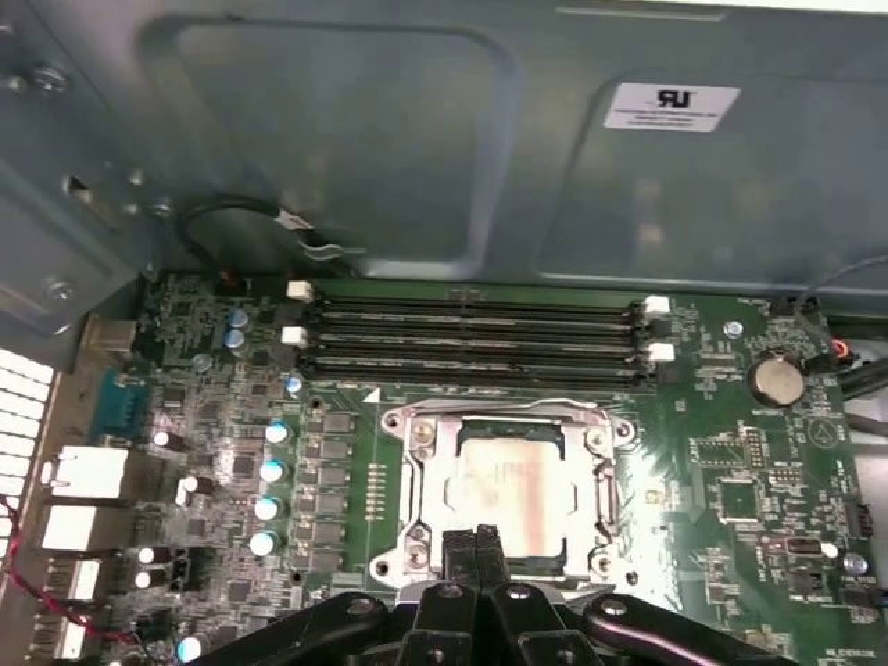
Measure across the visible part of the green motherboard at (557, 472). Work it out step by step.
True size ≈ 27.8 cm
Edges: (168, 459), (858, 483)
Apparent size = sqrt((858 - 168)^2 + (483 - 459)^2) = 690 px
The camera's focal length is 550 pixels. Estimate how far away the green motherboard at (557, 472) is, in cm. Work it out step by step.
Depth = focal length * true size / apparent size = 550 * 27.8 / 690 = 22.2 cm
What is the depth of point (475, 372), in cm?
22.9
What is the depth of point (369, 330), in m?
0.233
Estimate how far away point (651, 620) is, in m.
0.104
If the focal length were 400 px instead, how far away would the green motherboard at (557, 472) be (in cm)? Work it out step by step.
Depth = focal length * true size / apparent size = 400 * 27.8 / 690 = 16.1 cm
